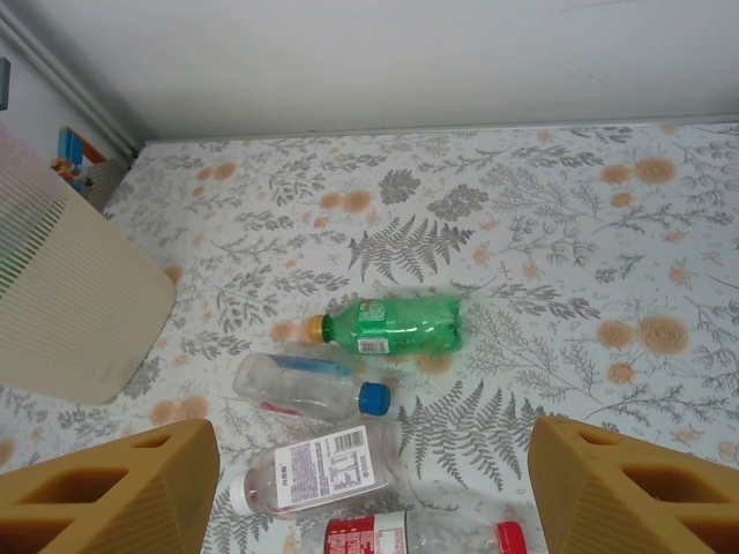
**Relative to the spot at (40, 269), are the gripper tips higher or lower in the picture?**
lower

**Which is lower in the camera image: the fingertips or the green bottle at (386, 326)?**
the fingertips

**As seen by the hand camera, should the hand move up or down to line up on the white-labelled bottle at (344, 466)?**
down

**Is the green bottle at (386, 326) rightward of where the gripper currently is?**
yes

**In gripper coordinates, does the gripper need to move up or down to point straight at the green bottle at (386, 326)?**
down

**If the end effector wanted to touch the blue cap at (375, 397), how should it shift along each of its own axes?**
right: 0.2 inches, down: 8.6 inches, forward: 10.4 inches

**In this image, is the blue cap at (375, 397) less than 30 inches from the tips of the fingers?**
yes

